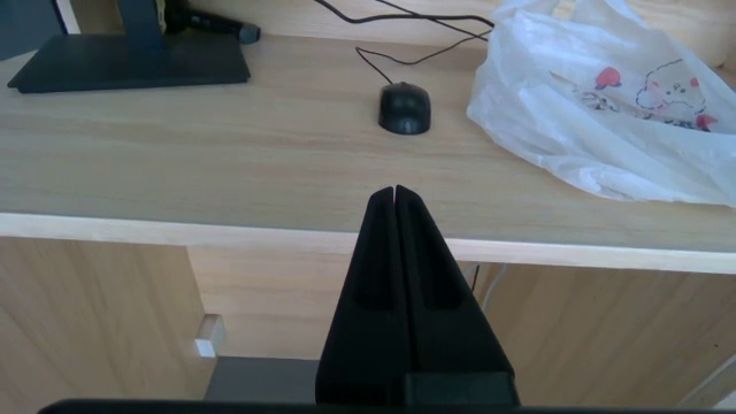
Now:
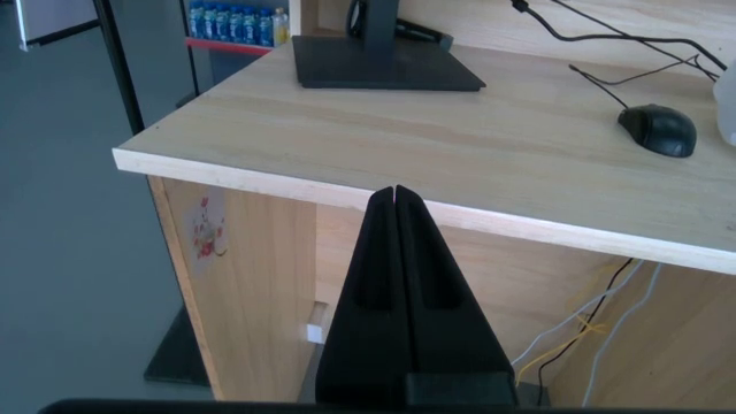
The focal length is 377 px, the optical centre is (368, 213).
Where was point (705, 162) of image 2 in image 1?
[428, 137]
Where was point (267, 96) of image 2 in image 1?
out of view
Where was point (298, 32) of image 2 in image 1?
[77, 31]
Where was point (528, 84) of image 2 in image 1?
[313, 71]
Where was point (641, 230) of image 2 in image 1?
[274, 216]
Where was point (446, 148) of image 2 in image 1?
[138, 147]
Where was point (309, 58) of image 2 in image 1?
[60, 60]
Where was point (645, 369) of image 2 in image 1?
[509, 339]
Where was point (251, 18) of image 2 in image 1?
hidden
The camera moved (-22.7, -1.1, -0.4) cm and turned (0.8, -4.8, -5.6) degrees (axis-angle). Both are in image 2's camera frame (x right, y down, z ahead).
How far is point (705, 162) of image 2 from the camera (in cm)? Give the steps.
Match in image 1: (428, 137)
Lens distortion: small
With the camera's turn undone = (428, 137) rotated by (-0.8, 4.8, 5.6) degrees = (468, 149)
Disparity in x = 468 − 705 = -237 px
Pixels from centre = 468 − 368 = 100 px
Depth = (focal length × move right − pixels from centre × move ahead) ÷ disparity = (377 × (-22.7) − 100 × (-0.4)) ÷ (-237) = (-8557.9 − (-40)) ÷ (-237) = -8517.9 ÷ (-237) = 35.9 cm
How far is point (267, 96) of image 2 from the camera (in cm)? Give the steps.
Match in image 1: out of view, so can't triangulate
Depth ≈ 38.7 cm
